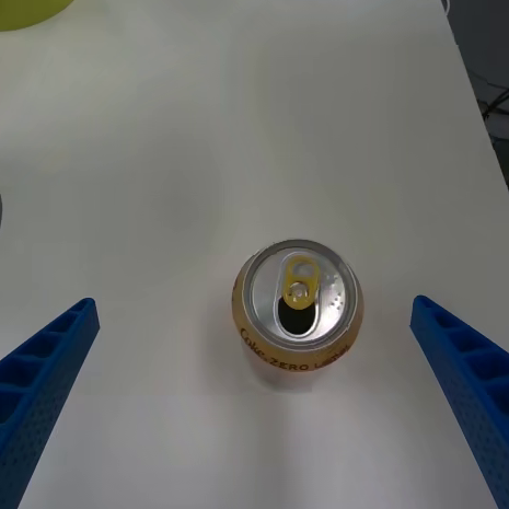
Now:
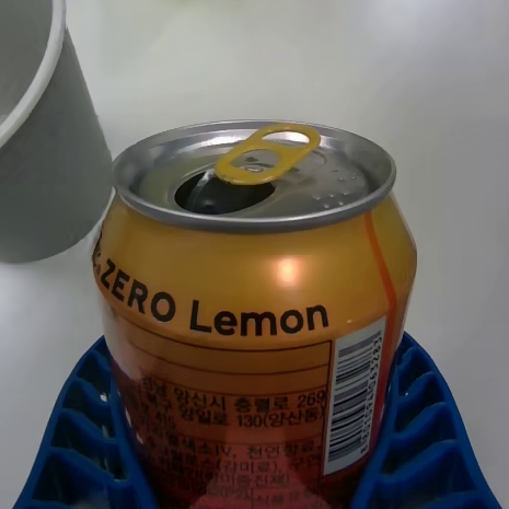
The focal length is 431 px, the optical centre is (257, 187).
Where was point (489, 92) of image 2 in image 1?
[370, 9]
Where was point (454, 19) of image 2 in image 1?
out of view
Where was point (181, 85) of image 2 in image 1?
[59, 97]
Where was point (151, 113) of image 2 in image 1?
[33, 130]
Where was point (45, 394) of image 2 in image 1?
out of view
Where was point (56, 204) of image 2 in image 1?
out of view
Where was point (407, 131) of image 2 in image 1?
[301, 64]
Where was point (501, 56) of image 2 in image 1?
out of view
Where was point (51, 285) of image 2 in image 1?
out of view
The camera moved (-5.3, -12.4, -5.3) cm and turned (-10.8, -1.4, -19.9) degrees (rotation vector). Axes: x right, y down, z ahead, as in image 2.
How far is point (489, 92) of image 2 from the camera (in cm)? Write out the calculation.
Same point in image 1: (370, 9)
Lens distortion: small
Corrected for the turn = (370, 9) rotated by (10.8, 1.4, 19.9) degrees = (467, -37)
Disparity in y = -37 - 92 = -129 px
Pixels from centre = -37 - 187 = -224 px
Depth = (focal length * move down - pixels from centre * move ahead) / disparity = (431 * (-12.4) - (-224) * (-5.3)) / (-129) = (-5344.4 - 1187.2) / (-129) = -6531.6 / (-129) = 50.6 cm
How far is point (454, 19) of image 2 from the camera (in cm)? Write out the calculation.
Same point in image 1: out of view, so can't triangulate
Depth by eye ≈ 53.7 cm
